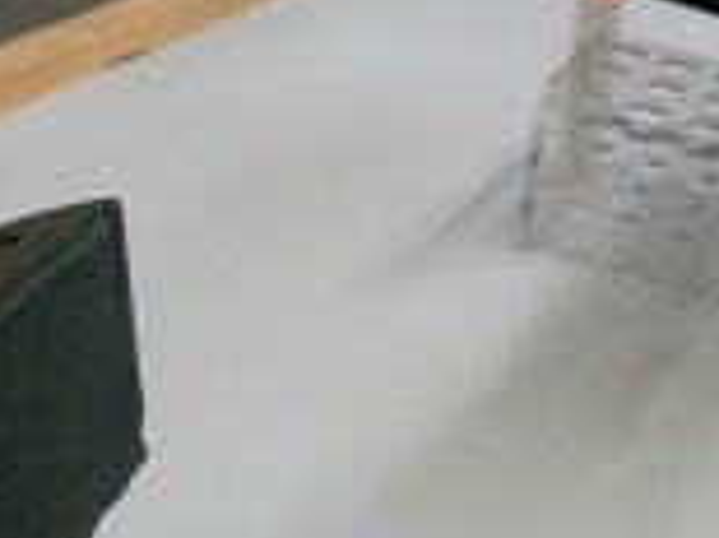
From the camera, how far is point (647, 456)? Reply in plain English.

From the viewpoint of this photo, point (647, 456) is 33 centimeters away.

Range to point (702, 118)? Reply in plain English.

The range from the camera to point (702, 118) is 37 centimeters.

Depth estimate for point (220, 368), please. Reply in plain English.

Point (220, 368) has a depth from the camera of 36 centimeters.

